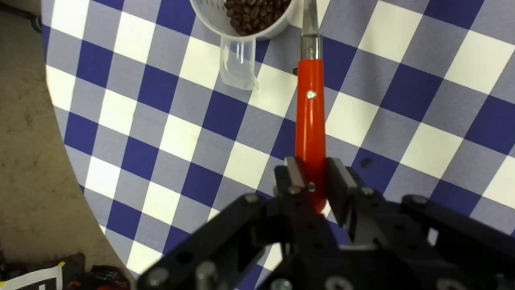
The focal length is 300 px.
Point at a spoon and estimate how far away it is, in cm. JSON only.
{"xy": [310, 116], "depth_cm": 16.9}
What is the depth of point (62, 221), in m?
1.38
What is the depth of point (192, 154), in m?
0.34
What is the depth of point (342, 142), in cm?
29.9
